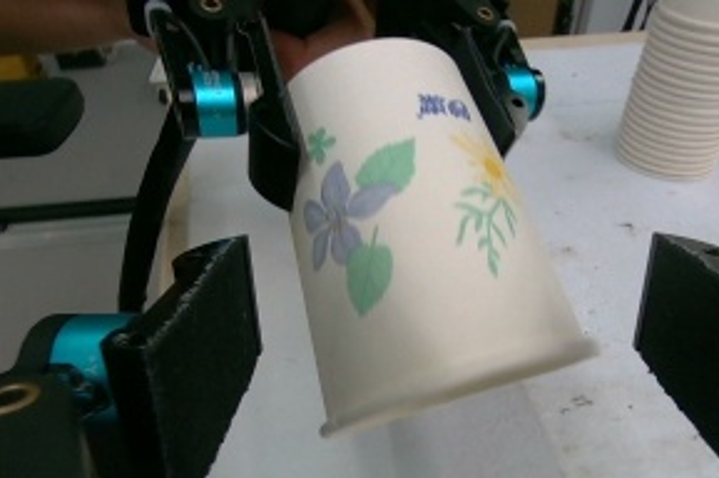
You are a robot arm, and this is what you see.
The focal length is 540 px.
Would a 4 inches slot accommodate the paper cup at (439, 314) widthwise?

yes

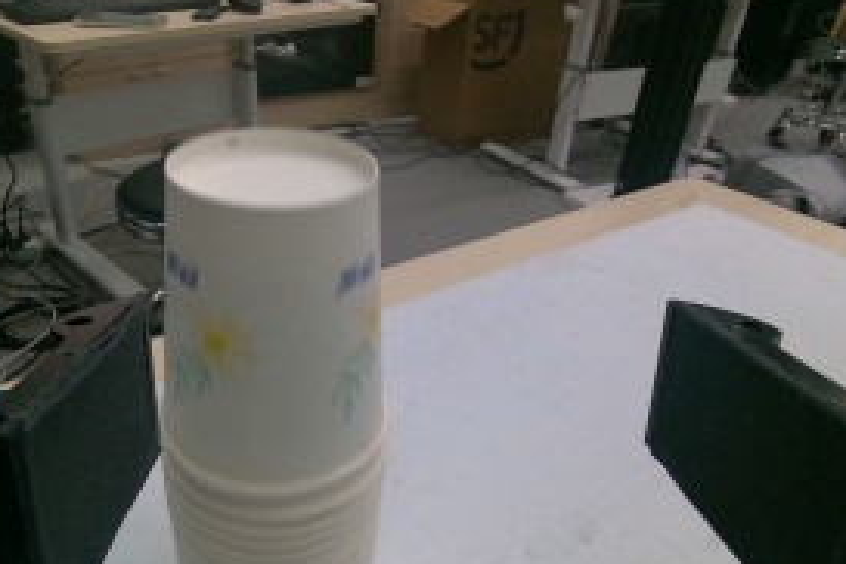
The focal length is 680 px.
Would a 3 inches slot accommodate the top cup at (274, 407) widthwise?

yes

